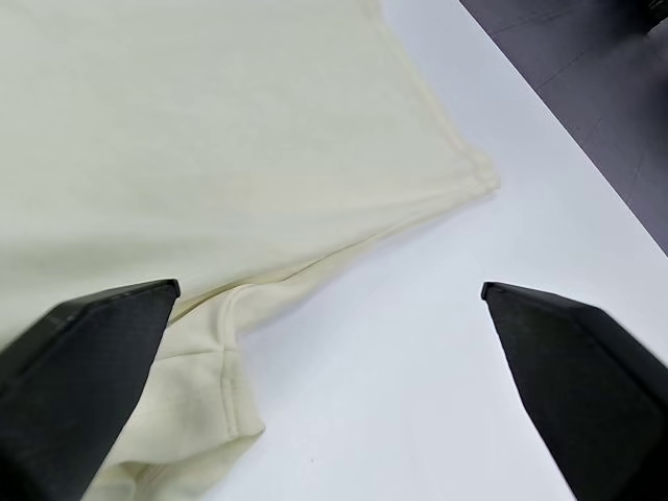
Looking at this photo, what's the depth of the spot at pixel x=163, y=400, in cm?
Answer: 11.3 cm.
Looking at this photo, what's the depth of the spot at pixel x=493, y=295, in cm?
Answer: 9.6 cm.
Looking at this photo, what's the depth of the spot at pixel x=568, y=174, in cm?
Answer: 31.7 cm.
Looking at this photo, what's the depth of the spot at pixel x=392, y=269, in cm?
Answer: 18.7 cm.
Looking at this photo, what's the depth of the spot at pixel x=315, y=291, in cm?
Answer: 16.0 cm.
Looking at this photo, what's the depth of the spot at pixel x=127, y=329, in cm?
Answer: 7.7 cm.
